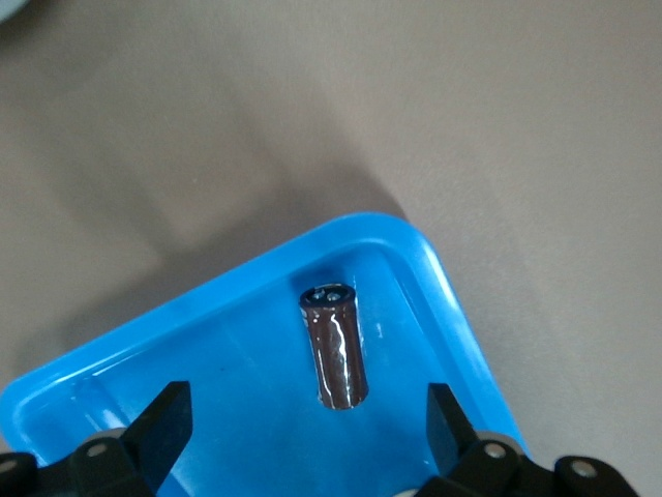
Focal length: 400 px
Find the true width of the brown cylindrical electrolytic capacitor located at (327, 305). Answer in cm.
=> Roughly 2.4 cm.
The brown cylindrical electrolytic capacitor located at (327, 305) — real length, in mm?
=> Roughly 66 mm.
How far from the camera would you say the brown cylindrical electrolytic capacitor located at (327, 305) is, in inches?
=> Roughly 7.8 in.
